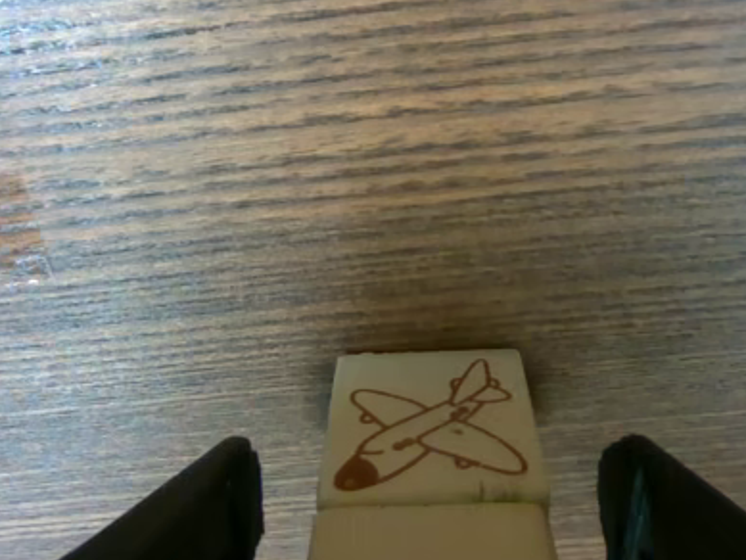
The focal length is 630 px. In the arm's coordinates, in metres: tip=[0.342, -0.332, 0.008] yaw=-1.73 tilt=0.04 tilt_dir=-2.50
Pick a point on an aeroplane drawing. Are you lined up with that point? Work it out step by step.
Aeroplane drawing: at (424, 430)
Going straight down, the gripper lands at: (432, 394)
Error right in the picture ≈ -0.001 m
Error up in the picture ≈ 0.011 m (as if seen from straight overhead; perspective puts the point's pixel below the landing spot)
Picture right, in the arm's axes = (cos(yaw), sin(yaw)) = (cos(-1.73), sin(-1.73)) = (-0.159, -0.987)
Picture up, in the arm's axes = (-sin(yaw), cos(yaw)) = (0.987, -0.159)
Move = error right × picture right + error up × picture up = -0.001 × (-0.159, -0.987) + 0.011 × (0.987, -0.159) = (0.011, -0.001) m
Target = tip + move = (0.342, -0.332) + (0.011, -0.001) = (0.353, -0.333) m
Distance to move = √(0.011² + (-0.001)²) = 0.011 m
Lined up (within 0.02 m)? 0.011 < 0.02, so yes
